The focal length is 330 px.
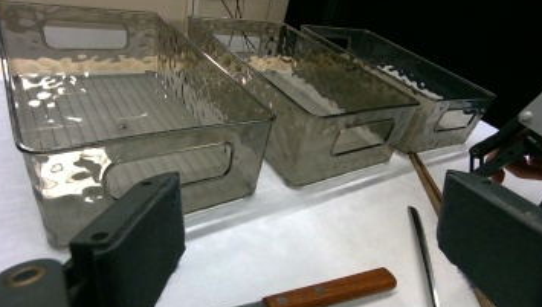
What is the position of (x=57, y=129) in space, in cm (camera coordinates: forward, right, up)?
(30.5, -19.2, 2.2)

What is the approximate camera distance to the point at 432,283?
0.237 metres

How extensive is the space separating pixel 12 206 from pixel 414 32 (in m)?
1.107

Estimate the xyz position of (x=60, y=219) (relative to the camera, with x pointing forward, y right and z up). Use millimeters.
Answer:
(193, -121, -38)

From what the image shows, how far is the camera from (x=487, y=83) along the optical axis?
879 mm

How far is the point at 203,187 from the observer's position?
0.796 ft

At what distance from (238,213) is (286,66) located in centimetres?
33.6

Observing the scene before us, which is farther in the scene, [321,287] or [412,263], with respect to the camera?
[412,263]

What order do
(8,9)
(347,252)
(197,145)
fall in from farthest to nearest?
(8,9)
(347,252)
(197,145)

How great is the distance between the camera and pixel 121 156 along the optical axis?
19.2 centimetres

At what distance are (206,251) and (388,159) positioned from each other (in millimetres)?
239

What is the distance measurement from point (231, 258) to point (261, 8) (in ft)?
5.240

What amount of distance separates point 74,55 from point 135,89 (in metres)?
0.073

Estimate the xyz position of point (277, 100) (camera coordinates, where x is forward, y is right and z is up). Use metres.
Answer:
(0.293, 0.006, 0.047)

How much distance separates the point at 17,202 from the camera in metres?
0.231

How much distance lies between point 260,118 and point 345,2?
1.151m

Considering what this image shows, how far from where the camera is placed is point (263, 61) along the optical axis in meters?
0.528

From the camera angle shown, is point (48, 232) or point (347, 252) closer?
point (48, 232)

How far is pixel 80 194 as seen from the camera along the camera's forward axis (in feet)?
0.626

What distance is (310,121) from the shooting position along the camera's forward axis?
0.264m

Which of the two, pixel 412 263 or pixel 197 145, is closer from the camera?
pixel 197 145

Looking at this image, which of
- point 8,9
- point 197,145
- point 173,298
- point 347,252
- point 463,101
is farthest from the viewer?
point 463,101

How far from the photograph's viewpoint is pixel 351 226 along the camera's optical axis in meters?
0.278
